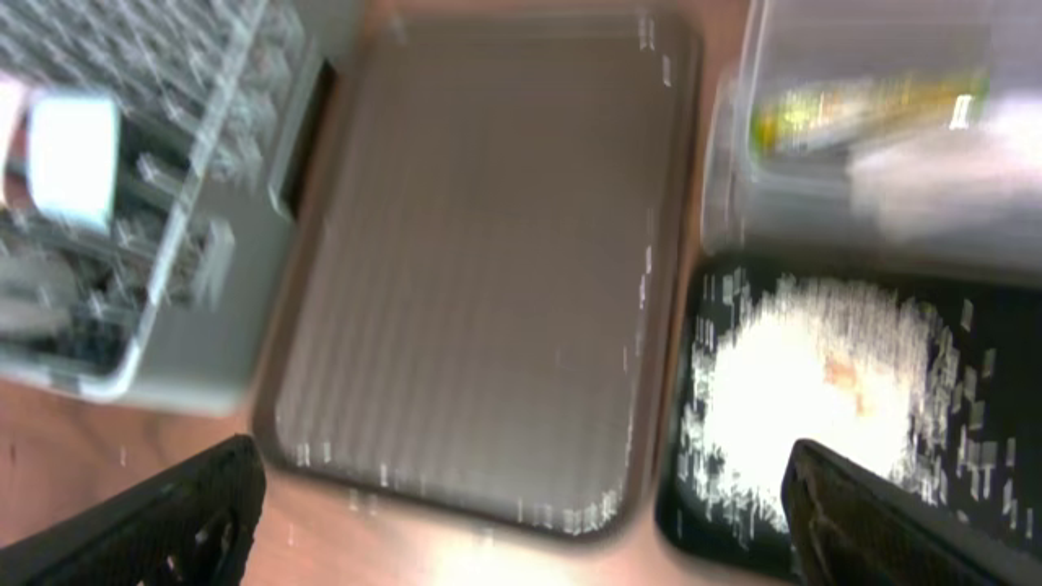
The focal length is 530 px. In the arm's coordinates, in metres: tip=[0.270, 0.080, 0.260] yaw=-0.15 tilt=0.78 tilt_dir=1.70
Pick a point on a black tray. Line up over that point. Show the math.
Black tray: at (1003, 331)
Spot straight below the gripper: (625, 467)
Offset right in the picture: about 0.222 m
Offset up in the picture: about 0.078 m
Picture right, in the arm's axes = (cos(yaw), sin(yaw)) = (cos(-0.15), sin(-0.15)) = (0.989, -0.149)
Picture up, in the arm's axes = (-sin(yaw), cos(yaw)) = (0.149, 0.989)
Move = offset right * picture right + offset up * picture up = 0.222 * (0.989, -0.149) + 0.078 * (0.149, 0.989) = (0.231, 0.044) m
Target = tip + move = (0.270, 0.080) + (0.231, 0.044) = (0.501, 0.124) m
Distance to move = sqrt(0.231^2 + 0.044^2) = 0.235 m
Lined up to begin with (within 0.02 m)? 0.235 >= 0.02, so no
